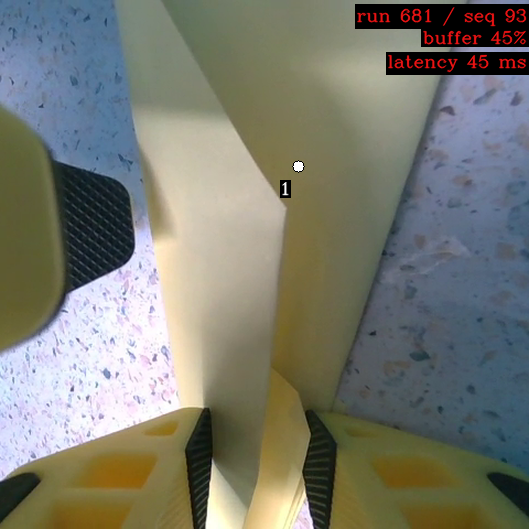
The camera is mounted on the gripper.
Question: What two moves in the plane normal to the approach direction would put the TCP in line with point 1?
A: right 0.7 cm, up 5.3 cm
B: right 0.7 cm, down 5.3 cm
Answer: A

